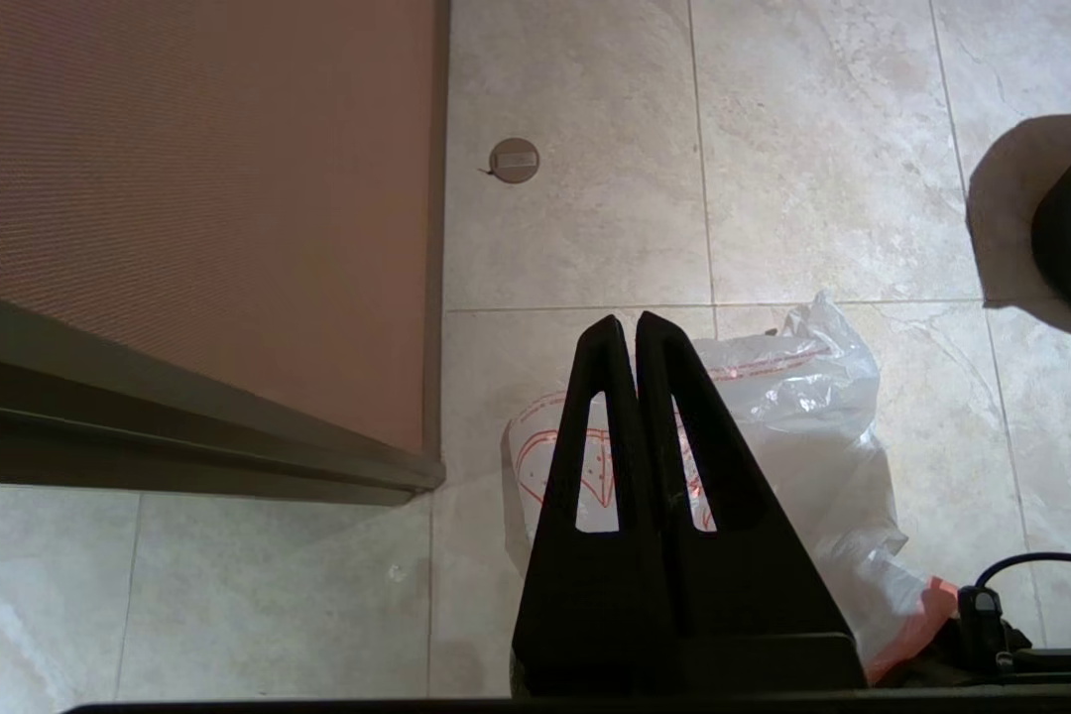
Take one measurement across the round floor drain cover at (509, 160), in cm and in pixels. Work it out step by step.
Real size ~ 5.6 cm
Opposite edges: (490, 160), (538, 160)
Size in the image = 538 - 490 = 48 px
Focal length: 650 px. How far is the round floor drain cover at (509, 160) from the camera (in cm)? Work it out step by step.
Distance = focal length * real size / size in the image = 650 * 5.6 / 48 = 75.8 cm
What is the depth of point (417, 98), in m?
0.62
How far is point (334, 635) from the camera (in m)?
0.61
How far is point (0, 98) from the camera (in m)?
0.17
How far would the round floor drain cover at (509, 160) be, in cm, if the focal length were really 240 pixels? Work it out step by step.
Distance = focal length * real size / size in the image = 240 * 5.6 / 48 = 28.0 cm
